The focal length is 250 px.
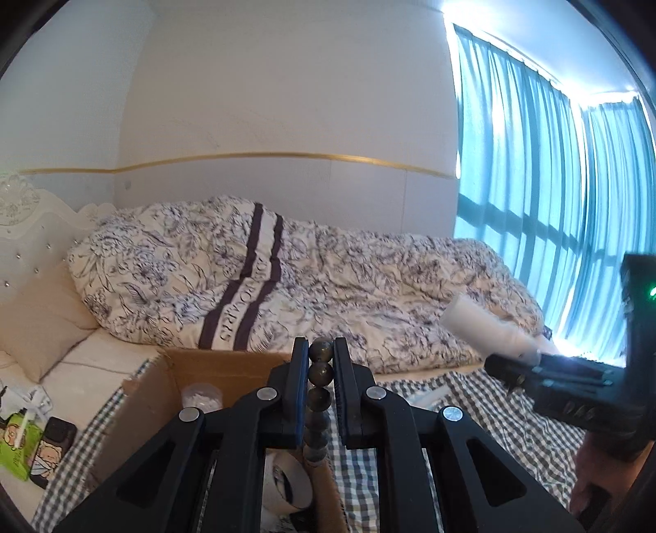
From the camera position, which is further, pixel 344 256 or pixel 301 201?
pixel 301 201

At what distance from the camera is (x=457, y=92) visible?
1050 millimetres

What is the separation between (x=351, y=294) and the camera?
0.77 metres

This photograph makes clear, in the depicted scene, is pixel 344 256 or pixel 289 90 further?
pixel 289 90

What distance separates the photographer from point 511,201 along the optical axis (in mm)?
1260

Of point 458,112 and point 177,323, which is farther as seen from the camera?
point 458,112

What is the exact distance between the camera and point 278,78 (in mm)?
1022

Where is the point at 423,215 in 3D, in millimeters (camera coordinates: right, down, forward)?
(567, -353, 1247)

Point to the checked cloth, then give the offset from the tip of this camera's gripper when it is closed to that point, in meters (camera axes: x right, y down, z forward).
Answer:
(492, 414), offset (0.354, 0.236, 0.238)

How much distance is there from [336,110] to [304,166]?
35.8 cm

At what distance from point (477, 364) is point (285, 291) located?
585 millimetres

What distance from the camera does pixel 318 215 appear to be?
4.046ft

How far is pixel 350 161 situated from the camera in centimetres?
116.1

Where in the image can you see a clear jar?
[202, 396]

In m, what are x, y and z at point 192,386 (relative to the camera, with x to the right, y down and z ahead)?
(-0.193, 0.161, 0.329)

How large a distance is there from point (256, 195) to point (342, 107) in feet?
2.13

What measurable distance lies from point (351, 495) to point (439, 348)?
39.2 cm

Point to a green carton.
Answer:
(17, 445)

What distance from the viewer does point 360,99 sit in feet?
3.49

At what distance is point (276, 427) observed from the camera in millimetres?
65

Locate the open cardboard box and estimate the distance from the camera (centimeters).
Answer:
(213,365), 33.7 centimeters
